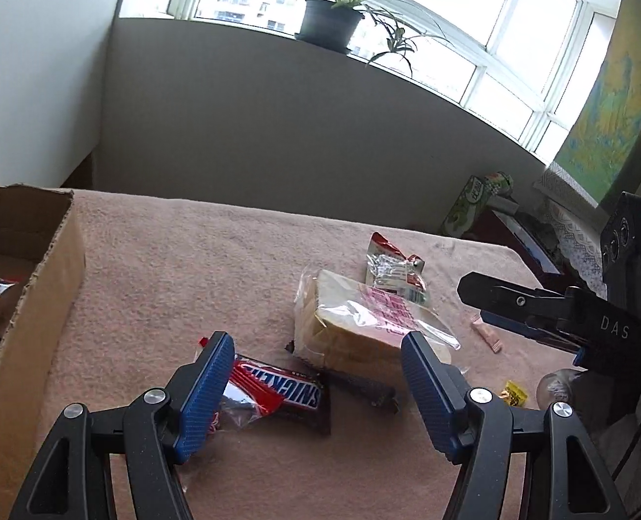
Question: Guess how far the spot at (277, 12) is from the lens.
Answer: Roughly 1028 millimeters from the viewpoint.

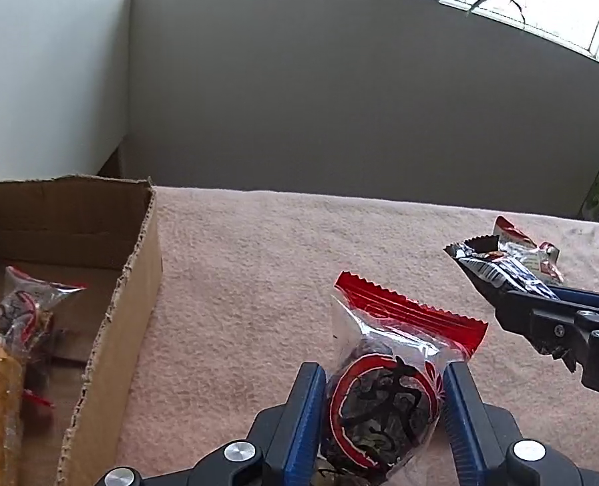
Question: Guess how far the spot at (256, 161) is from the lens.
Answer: Roughly 815 millimeters from the viewpoint.

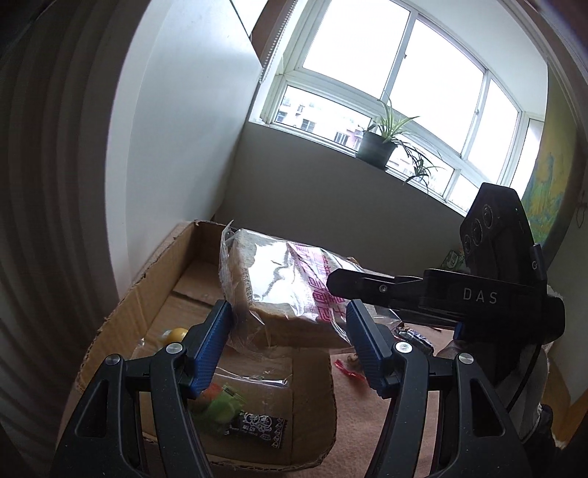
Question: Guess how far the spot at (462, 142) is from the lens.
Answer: Roughly 1407 millimeters from the viewpoint.

